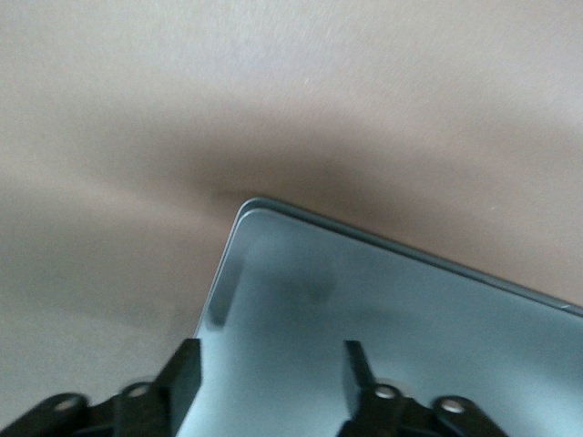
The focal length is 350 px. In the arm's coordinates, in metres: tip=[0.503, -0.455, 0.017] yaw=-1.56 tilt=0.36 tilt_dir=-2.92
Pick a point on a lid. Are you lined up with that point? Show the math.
Lid: pixel (365, 300)
Going straight down, the gripper lands at: (271, 334)
Gap right in the image: about 0.047 m
Gap up in the image: about 0.016 m
Image right, in the arm's axes = (cos(yaw), sin(yaw)) = (cos(-1.56), sin(-1.56)) = (0.011, -1.000)
Image up, in the arm's axes = (-sin(yaw), cos(yaw)) = (1.000, 0.011)
Move = gap right * image right + gap up * image up = 0.047 * (0.011, -1.000) + 0.016 * (1.000, 0.011) = (0.017, -0.047) m
Target = tip + move = (0.503, -0.455) + (0.017, -0.047) = (0.520, -0.502) m
Distance to move = sqrt(0.017^2 + (-0.047)^2) = 0.050 m
Lined up (within 0.02 m)? 0.050 >= 0.02, so no
